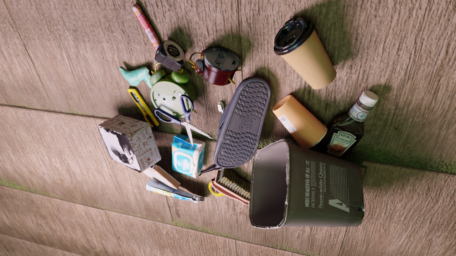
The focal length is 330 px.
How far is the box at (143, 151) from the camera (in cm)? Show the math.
Edges: (98, 125), (179, 186)
Real size parallel to the image plane ≈ 31.1 cm
Size in the image = √((179 - 98)² + (186 - 125)²) = 101 px
Distance from the camera = focal length × real size / size in the image = 330 × 31.1 / 101 = 101.6 cm
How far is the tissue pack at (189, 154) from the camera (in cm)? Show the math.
Edges: (187, 136), (187, 175)
Real size parallel to the image plane ≈ 12.1 cm
Size in the image = 175 - 136 = 39 px
Distance from the camera = focal length × real size / size in the image = 330 × 12.1 / 39 = 102.4 cm
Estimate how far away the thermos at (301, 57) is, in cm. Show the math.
Edges: (282, 26), (335, 77)
Real size parallel to the image plane ≈ 15.2 cm
Size in the image = √((335 - 282)² + (77 - 26)²) = 74 px
Distance from the camera = focal length × real size / size in the image = 330 × 15.2 / 74 = 67.8 cm
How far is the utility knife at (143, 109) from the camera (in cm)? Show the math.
Edges: (131, 87), (155, 127)
Real size parallel to the image plane ≈ 13.7 cm
Size in the image = √((155 - 131)² + (127 - 87)²) = 47 px
Distance from the camera = focal length × real size / size in the image = 330 × 13.7 / 47 = 96.2 cm
